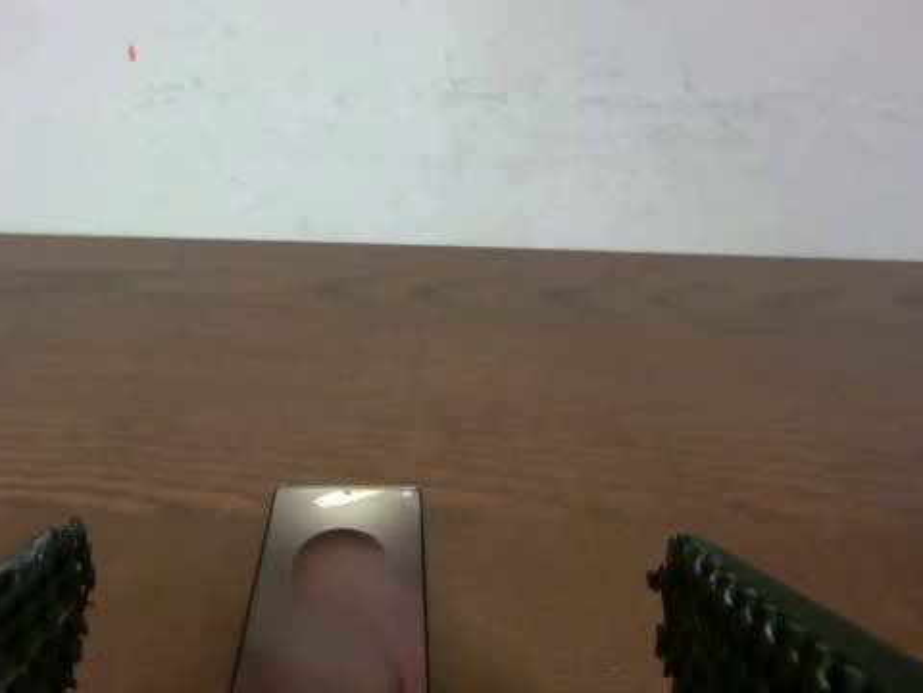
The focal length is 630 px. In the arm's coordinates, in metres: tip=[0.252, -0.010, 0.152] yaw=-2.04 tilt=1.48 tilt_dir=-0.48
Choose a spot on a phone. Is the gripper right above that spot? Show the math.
Phone: pixel (335, 624)
Spot straight below the gripper: below the image
Gap right in the image ≈ -0.015 m
Gap up in the image ≈ 0.105 m
Image right, in the arm's axes = (cos(yaw), sin(yaw)) = (cos(-2.04), sin(-2.04)) = (-0.452, -0.892)
Image up, in the arm's axes = (-sin(yaw), cos(yaw)) = (0.892, -0.452)
Move = gap right · image right + gap up · image up = -0.015 · (-0.452, -0.892) + 0.105 · (0.892, -0.452) = (0.100, -0.034) m
New position = tip + move = (0.252, -0.010) + (0.100, -0.034) = (0.352, -0.044) m
Length of the move = √(0.100² + (-0.034)²) = 0.106 m
Lined up (within 0.02 m)? 0.106 ≥ 0.02, so no
